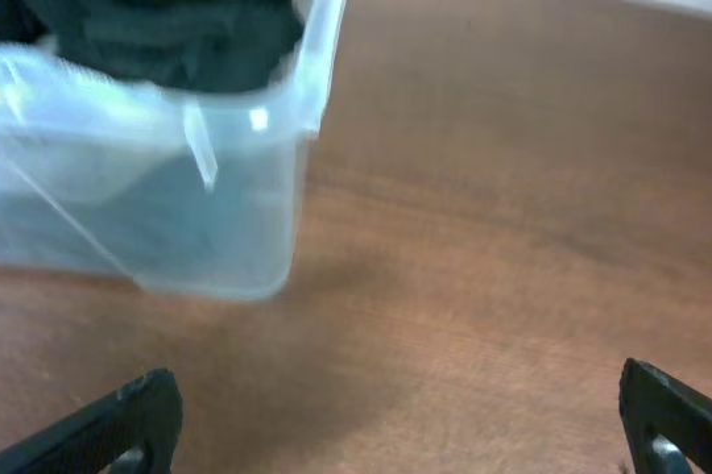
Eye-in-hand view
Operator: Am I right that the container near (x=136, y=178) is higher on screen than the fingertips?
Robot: yes
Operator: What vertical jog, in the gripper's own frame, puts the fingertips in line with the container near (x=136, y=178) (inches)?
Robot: up: 1.2 in
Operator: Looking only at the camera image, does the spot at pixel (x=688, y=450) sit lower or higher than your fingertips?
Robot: lower
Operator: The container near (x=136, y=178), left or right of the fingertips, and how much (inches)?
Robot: left: 3.2 in
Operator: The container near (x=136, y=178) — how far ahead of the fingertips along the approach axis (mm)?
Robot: about 63 mm
